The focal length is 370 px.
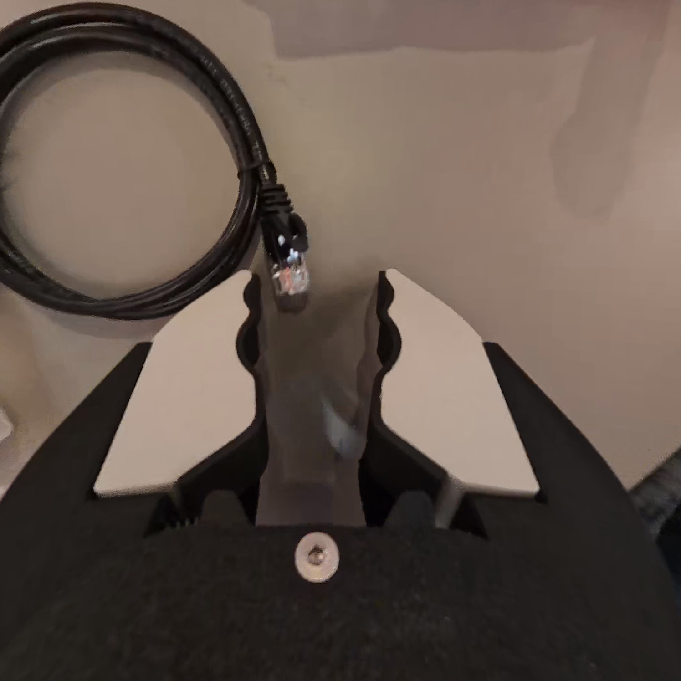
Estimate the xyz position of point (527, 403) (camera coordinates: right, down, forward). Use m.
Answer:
(0.038, 0.012, 0.080)

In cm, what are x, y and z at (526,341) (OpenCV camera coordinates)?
(7.6, -0.1, 15.6)

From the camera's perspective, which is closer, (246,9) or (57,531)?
(57,531)

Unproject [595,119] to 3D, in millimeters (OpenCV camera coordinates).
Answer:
(110, -97, 156)

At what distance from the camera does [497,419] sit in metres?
0.076

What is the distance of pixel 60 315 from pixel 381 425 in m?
0.131

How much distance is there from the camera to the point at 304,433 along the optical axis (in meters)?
0.147

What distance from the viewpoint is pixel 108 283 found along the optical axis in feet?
0.444

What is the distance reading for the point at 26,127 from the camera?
0.129 meters

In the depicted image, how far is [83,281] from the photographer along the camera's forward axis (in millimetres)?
134

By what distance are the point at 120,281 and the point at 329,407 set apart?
3.72 inches

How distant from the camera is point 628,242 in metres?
0.160

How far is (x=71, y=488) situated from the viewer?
61mm

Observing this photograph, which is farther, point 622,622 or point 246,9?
point 246,9

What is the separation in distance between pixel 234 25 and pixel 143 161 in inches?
2.69

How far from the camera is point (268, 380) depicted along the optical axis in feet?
0.473

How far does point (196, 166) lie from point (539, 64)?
153mm

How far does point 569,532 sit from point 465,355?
3.9 centimetres

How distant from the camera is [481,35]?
0.148 meters

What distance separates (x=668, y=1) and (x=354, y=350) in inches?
8.34
